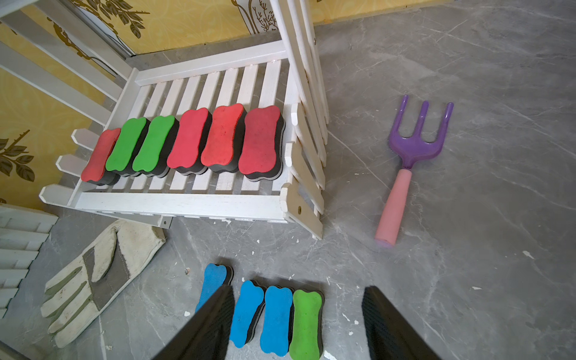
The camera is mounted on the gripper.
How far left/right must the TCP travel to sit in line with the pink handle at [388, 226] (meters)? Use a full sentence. Taken left-right from the claw, the pink handle at [388, 226] is located 0.120 m right.
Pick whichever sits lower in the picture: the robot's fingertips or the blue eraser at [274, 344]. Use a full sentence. The blue eraser at [274, 344] is lower in the picture.
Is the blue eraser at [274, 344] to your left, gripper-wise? Yes.
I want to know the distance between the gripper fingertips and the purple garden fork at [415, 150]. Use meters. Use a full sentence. Distance from the claw tips to the purple garden fork at [415, 150] is estimated at 0.284 m.
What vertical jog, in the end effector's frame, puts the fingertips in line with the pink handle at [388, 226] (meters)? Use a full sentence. The up/down move of the end effector in its own frame that lines it up with the pink handle at [388, 226] is 0.077 m down.
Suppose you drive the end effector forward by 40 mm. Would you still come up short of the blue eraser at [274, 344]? Yes.
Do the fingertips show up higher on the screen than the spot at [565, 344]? Yes.
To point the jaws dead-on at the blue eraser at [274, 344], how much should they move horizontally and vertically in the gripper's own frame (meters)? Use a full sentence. The alignment correction needed for the blue eraser at [274, 344] in gripper coordinates is 0.025 m left and 0.194 m down.
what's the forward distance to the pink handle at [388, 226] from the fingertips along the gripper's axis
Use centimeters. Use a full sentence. Measured along the approach axis, the fingertips are short of the pink handle at [388, 226] by 14.6 cm.
